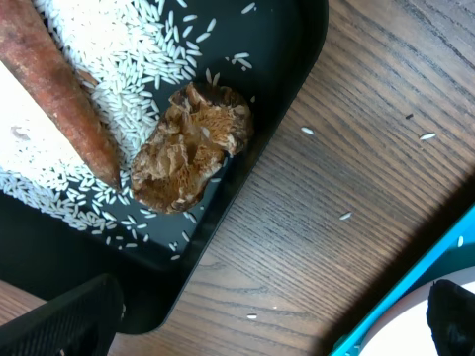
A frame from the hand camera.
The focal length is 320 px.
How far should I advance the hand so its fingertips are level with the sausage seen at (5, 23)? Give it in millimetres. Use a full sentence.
Along the gripper's pointing direction, the sausage seen at (5, 23) lies ahead of the fingertips by 70 mm.

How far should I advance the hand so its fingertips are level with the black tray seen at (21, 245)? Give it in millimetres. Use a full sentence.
Along the gripper's pointing direction, the black tray seen at (21, 245) lies ahead of the fingertips by 68 mm.

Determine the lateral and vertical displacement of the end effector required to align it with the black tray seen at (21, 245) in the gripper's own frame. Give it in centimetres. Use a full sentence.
To line the gripper up with the black tray seen at (21, 245) in its own frame, it should move 13.8 cm left and 3.6 cm down.

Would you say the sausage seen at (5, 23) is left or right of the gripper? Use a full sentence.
For alignment with the sausage seen at (5, 23), the direction of travel is left.

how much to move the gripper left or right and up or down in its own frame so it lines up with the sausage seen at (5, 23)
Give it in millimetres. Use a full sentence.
The in-plane displacement from the gripper axis to the sausage seen at (5, 23) amounts to 107 mm left and 72 mm up.

